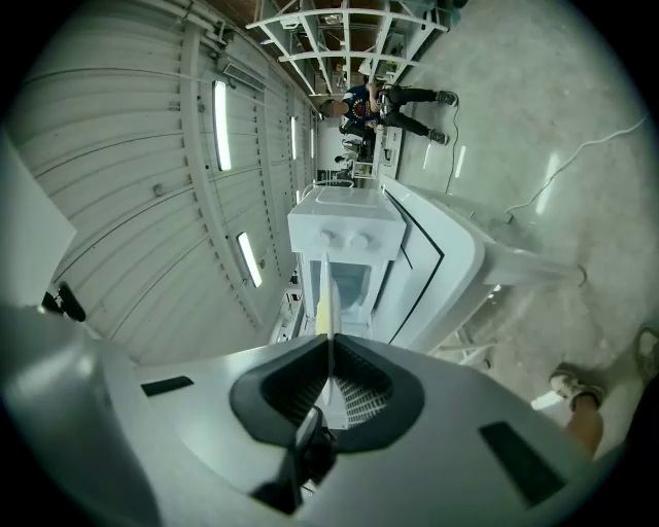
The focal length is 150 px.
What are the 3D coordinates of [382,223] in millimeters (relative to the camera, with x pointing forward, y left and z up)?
(280, -98, 69)

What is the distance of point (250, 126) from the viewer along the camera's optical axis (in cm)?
222.8

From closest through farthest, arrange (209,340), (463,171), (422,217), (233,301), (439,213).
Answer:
(439,213) → (422,217) → (463,171) → (209,340) → (233,301)

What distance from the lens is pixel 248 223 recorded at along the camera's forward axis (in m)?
2.881

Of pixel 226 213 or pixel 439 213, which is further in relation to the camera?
pixel 226 213

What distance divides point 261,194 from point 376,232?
3608 mm

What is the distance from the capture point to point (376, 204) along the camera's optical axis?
0.350 meters

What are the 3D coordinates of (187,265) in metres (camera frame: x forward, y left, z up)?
(1.584, 1.817, -0.053)

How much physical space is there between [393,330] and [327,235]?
0.867 ft

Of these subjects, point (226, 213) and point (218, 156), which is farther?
point (226, 213)

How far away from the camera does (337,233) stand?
30.2 centimetres

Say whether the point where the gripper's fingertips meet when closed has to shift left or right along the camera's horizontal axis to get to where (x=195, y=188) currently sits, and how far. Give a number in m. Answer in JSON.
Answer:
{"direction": "left", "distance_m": 1.694}

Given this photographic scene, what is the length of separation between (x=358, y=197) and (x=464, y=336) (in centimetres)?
111.3

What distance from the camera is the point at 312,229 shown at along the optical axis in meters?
0.301

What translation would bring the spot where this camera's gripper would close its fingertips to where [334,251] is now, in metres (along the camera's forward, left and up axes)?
(0.227, -0.015, 0.073)

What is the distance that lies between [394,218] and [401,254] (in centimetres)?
9.6

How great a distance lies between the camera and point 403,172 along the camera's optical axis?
2.171 metres

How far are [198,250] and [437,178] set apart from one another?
9.871ft

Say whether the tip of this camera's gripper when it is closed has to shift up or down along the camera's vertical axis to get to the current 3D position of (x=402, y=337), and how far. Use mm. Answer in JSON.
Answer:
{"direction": "down", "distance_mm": 103}

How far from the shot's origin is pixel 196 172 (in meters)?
1.369

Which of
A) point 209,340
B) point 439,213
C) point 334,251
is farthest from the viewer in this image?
point 209,340

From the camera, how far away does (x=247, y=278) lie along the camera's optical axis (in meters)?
2.844

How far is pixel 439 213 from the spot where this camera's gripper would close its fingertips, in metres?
0.226

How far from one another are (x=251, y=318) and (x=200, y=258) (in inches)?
77.48

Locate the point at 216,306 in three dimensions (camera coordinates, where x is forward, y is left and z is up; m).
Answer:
(2.154, 1.842, -0.737)

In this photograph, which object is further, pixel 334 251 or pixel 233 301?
pixel 233 301

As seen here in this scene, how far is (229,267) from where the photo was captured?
227.8 centimetres
